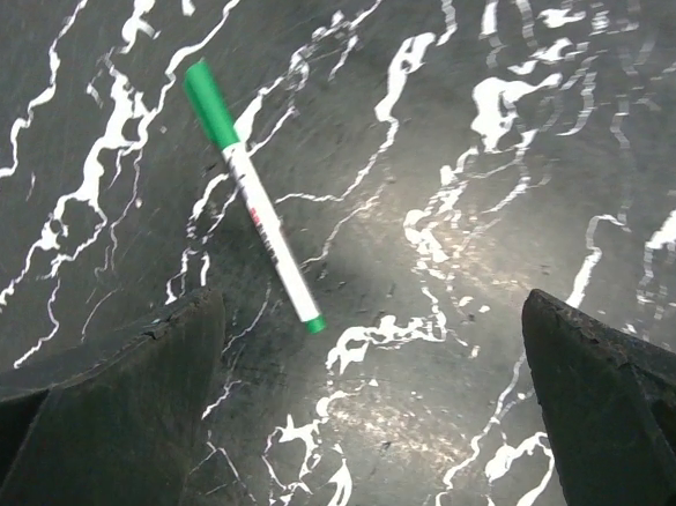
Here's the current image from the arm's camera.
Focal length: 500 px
**Would moving the gripper left in the camera's view bring it closer to the green cap at (216, 120)?**
Yes

**Would a sideways shift to the camera's left take the gripper toward or away from the green cap at (216, 120)?**
Toward

